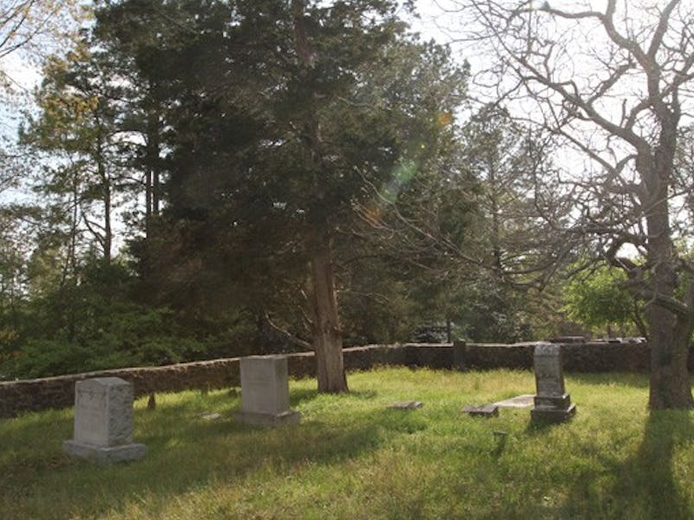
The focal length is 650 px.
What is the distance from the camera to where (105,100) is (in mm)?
25657

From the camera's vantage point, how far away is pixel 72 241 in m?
27.6

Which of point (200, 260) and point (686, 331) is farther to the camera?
point (200, 260)

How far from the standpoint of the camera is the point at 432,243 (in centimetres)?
1006

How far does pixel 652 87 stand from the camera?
32.2 ft

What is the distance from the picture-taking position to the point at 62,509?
24.3 ft

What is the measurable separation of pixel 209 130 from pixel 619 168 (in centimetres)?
920

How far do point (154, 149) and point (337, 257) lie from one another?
6.02 metres

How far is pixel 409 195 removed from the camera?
532 inches

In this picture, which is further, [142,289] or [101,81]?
[101,81]

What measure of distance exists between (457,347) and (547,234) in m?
15.4

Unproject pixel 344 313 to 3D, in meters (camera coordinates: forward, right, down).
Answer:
(20.45, -0.06, 1.68)

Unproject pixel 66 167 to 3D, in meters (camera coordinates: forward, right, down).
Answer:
(26.66, -11.40, -3.76)

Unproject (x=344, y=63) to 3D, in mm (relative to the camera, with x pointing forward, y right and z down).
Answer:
(14302, -44, -4335)

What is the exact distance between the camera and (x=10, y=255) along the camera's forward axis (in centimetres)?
1505

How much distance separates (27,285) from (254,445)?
24100mm

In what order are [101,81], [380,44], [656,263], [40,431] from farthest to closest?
[101,81] → [380,44] → [40,431] → [656,263]

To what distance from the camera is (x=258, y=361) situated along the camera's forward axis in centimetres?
1296

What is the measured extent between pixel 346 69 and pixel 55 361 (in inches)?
463

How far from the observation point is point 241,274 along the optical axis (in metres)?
15.2

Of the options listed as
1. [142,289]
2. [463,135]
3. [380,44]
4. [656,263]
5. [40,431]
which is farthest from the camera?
[142,289]

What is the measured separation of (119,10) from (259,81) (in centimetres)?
329

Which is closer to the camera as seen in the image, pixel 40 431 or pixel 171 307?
pixel 40 431
